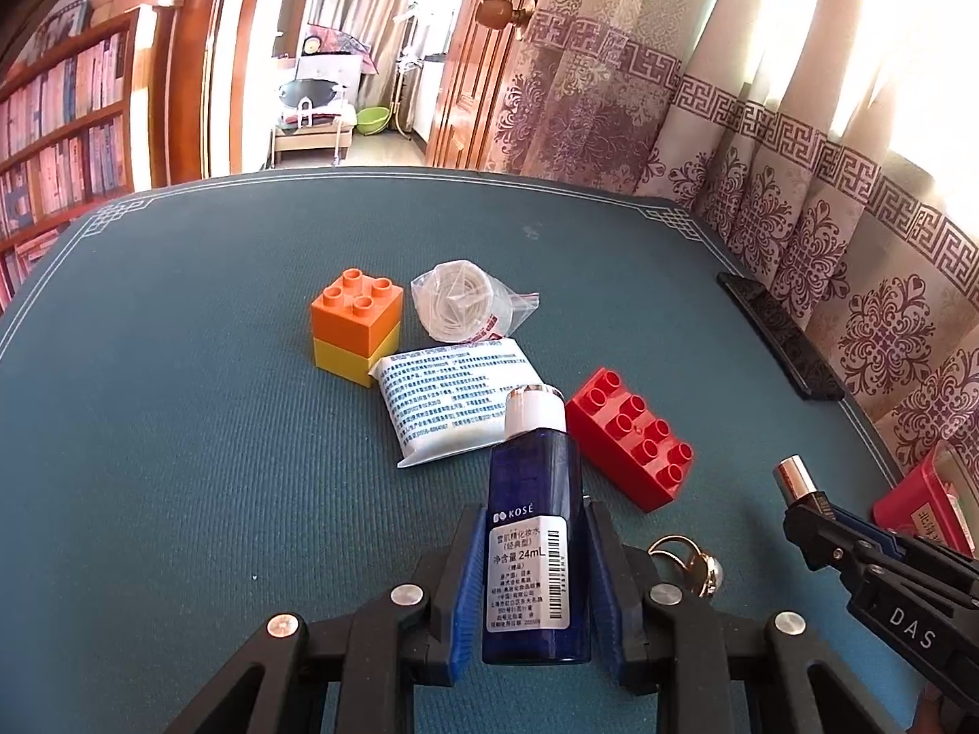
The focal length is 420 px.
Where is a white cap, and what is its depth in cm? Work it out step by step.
Position in the image: (536, 406)
Endpoints: (505, 413), (563, 406)
Size in pixels = sqrt((563 - 505)^2 + (413 - 406)^2) = 58 px
Physical size: about 1.9 cm
Distance from the camera = focal length * physical size / size in pixels = 420 * 1.9 / 58 = 13.8 cm
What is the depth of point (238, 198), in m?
0.267
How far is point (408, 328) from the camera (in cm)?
22.0
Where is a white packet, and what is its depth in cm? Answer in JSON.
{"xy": [444, 397], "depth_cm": 16.9}
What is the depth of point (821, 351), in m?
0.382
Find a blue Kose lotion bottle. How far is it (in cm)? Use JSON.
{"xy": [536, 563], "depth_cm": 9.6}
